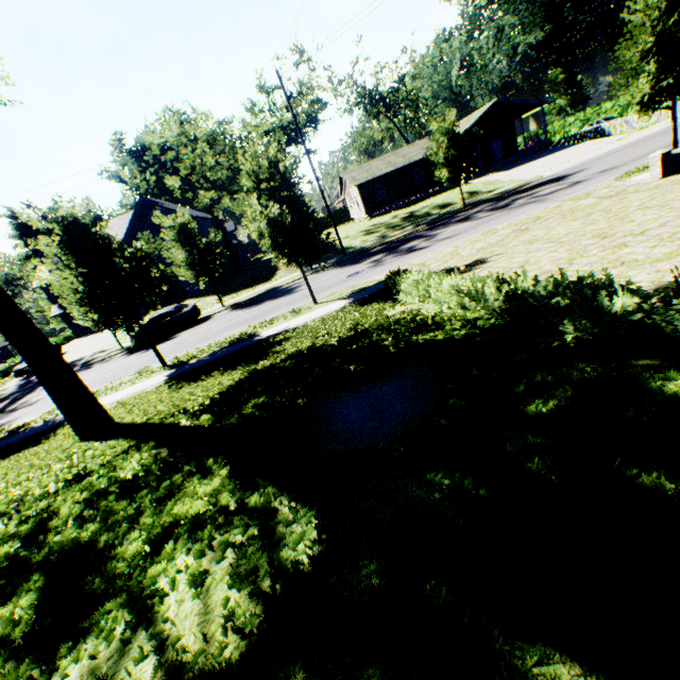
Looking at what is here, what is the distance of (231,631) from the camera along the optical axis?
2.10 m

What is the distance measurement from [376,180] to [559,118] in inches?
2255

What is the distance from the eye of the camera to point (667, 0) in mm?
12484

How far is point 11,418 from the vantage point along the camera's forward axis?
1767 cm

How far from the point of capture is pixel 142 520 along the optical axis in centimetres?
354

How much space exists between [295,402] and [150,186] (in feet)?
277

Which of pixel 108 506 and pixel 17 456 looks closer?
pixel 108 506

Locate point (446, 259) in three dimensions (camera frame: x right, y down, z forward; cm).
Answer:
(425, -319, 1353)

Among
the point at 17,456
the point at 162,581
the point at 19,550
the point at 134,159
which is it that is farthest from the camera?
the point at 134,159

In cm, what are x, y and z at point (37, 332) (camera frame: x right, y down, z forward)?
(-720, -19, 810)

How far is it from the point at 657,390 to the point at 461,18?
320 feet

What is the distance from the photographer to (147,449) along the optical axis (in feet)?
18.6

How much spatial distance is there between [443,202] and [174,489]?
32.4 m

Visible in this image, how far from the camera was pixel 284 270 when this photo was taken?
3072 centimetres

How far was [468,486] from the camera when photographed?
7.86ft

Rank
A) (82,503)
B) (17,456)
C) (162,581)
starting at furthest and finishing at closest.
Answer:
(17,456) → (82,503) → (162,581)

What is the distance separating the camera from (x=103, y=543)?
3482 millimetres

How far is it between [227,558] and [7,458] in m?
12.6

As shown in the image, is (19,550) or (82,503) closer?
(19,550)

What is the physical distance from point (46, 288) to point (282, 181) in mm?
40947

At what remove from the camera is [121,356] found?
22625mm

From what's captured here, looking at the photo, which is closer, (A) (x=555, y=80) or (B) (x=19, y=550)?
(B) (x=19, y=550)

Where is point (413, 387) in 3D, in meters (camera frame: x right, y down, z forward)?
(0.86, 0.55, 3.98)
